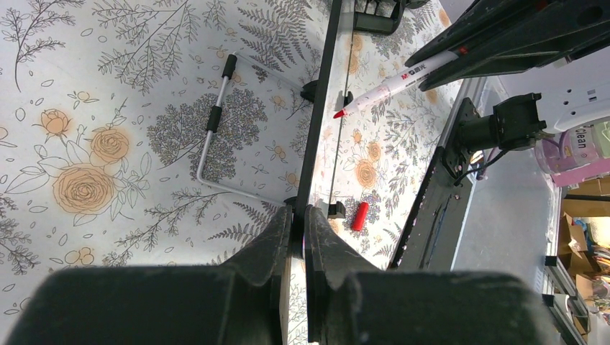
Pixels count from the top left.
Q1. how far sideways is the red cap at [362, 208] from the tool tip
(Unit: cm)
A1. 8 right

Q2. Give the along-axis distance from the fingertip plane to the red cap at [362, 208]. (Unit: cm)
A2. 15

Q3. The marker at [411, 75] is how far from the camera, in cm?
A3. 18

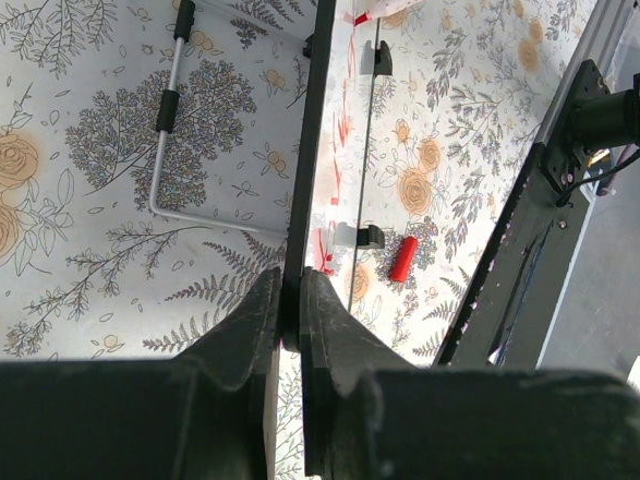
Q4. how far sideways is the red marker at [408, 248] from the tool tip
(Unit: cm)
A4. 9 right

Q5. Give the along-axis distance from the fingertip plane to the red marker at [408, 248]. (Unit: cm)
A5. 16

